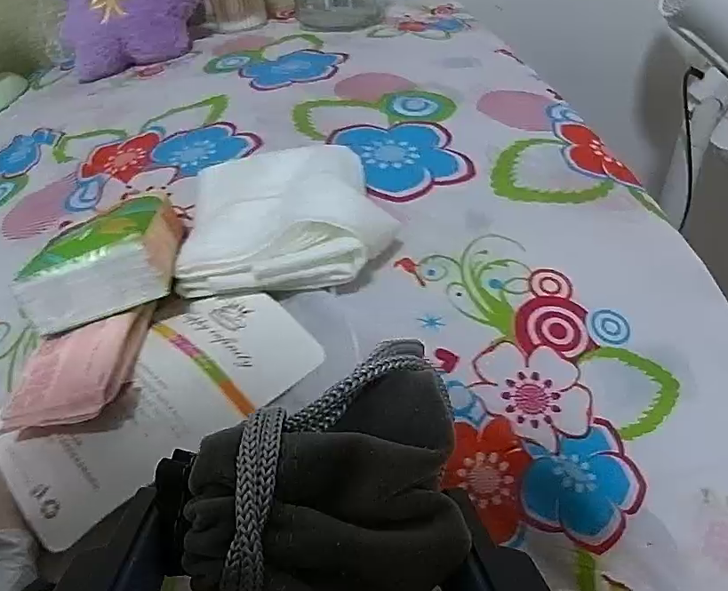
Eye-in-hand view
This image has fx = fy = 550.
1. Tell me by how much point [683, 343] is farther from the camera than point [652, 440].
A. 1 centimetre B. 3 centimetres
B
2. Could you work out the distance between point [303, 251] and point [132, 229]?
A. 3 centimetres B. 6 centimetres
B
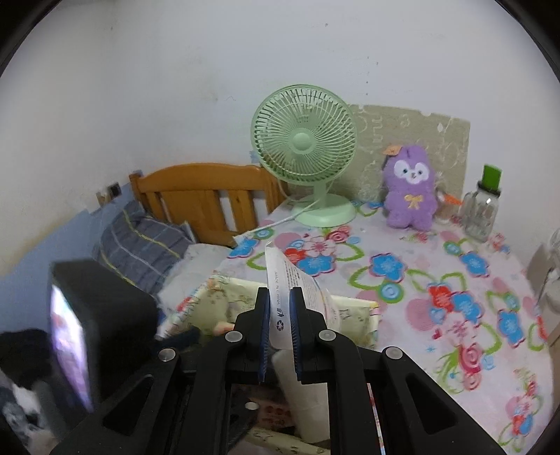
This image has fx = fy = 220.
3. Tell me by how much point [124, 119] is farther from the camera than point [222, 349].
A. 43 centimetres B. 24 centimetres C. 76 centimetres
C
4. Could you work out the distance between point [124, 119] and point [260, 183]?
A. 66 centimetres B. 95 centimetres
B
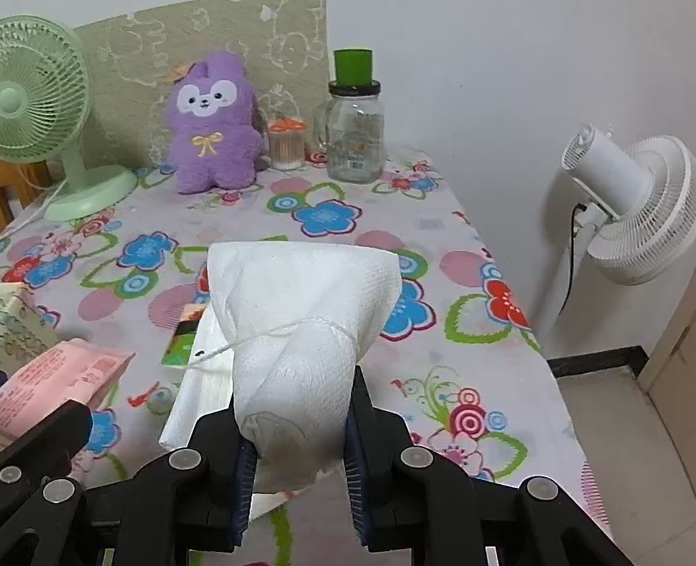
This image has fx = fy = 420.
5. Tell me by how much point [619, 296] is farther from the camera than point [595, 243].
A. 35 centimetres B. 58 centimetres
A
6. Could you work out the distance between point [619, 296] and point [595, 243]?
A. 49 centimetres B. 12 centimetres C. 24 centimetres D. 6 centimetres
A
